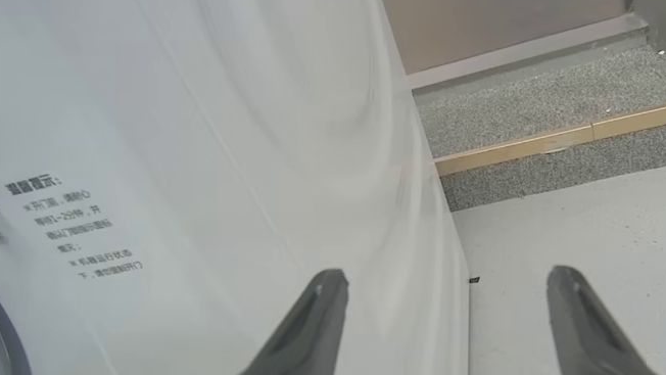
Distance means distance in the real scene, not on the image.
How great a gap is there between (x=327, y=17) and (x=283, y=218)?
0.192 meters

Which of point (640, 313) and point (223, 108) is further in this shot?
point (640, 313)

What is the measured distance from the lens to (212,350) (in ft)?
0.794

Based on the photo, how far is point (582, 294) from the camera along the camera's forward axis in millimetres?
90

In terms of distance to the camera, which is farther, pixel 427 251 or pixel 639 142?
pixel 639 142

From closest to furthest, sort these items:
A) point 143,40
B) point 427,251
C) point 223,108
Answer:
point 143,40 → point 223,108 → point 427,251

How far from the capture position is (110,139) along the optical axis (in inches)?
7.72

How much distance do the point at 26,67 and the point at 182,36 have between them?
0.210 ft

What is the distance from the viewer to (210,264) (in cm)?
22.1

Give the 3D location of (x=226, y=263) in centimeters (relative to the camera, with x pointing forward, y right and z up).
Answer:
(23.0, -4.5, -3.3)

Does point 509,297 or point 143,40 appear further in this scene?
point 509,297

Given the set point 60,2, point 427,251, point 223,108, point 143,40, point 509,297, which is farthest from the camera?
point 509,297

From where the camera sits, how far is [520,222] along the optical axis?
82.6 centimetres

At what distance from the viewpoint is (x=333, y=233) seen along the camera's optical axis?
332 millimetres

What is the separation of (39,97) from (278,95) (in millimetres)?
131

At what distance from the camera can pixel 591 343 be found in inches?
3.09

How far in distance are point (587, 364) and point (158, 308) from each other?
0.195 metres

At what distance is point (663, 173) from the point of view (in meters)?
0.769

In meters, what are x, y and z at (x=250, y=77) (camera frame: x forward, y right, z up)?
(0.278, -0.041, 0.057)

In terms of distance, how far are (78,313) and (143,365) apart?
3.8cm

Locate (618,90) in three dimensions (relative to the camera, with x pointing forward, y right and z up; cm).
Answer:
(84.2, 51.5, 18.1)

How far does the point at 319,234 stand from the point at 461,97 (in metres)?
0.820

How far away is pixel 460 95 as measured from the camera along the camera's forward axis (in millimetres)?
1059
